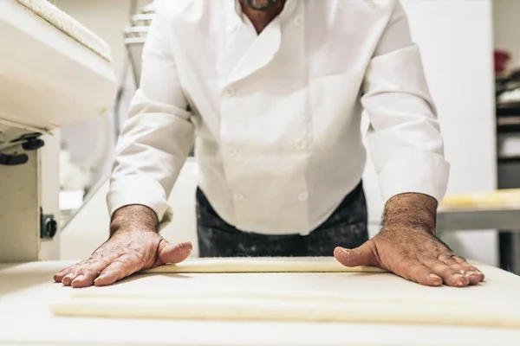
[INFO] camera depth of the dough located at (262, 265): 100.2 centimeters
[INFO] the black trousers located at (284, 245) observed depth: 141.1 centimeters
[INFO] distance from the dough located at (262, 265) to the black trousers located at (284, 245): 41.2 centimeters
